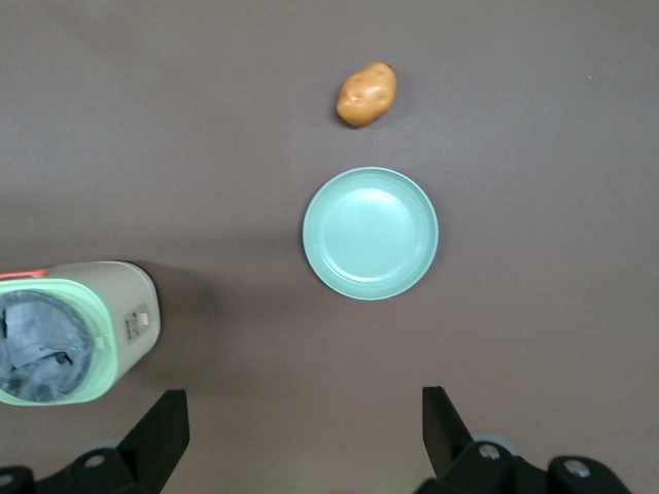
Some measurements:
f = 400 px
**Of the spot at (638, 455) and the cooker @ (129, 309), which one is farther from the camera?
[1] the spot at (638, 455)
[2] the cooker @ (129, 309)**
1

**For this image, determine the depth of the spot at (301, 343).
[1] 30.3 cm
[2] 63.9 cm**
2

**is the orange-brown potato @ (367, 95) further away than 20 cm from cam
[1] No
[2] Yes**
2

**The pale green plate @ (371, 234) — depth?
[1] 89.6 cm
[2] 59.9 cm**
2

